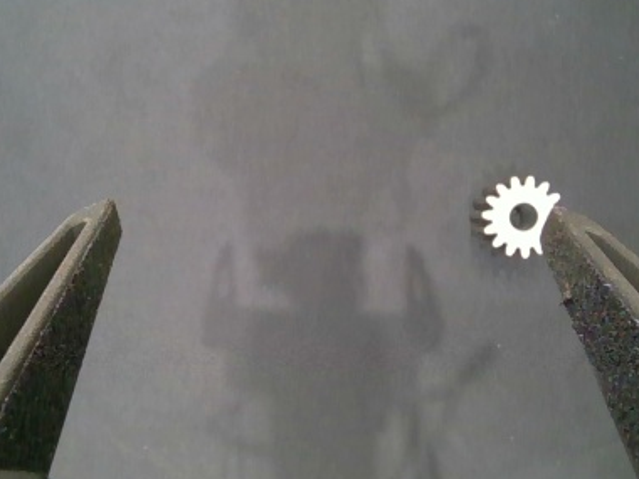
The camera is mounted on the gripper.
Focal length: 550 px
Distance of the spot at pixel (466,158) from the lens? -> 12.3 inches
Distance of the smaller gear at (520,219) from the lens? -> 12.0 inches
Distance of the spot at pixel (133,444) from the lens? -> 12.6 inches
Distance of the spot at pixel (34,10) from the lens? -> 12.2 inches
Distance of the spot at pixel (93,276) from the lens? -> 4.2 inches
